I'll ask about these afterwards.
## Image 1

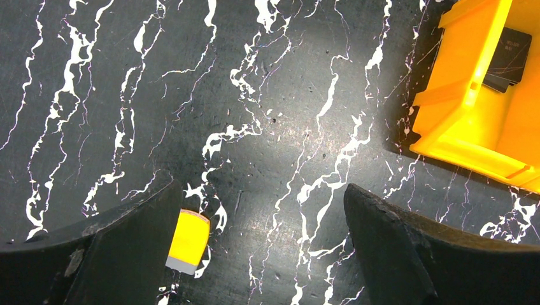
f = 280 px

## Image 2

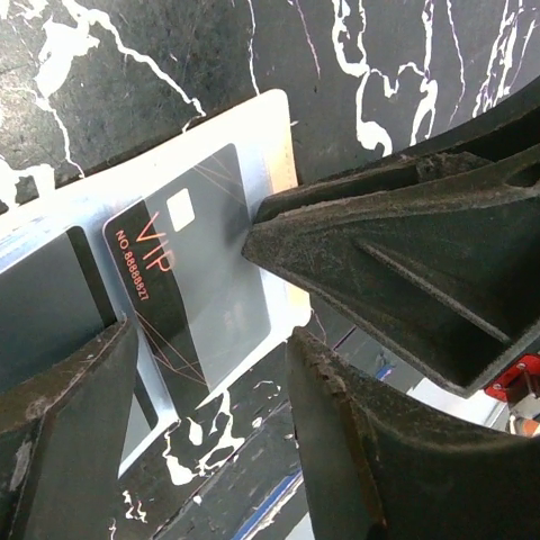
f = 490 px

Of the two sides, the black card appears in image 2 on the left.
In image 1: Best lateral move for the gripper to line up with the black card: right.
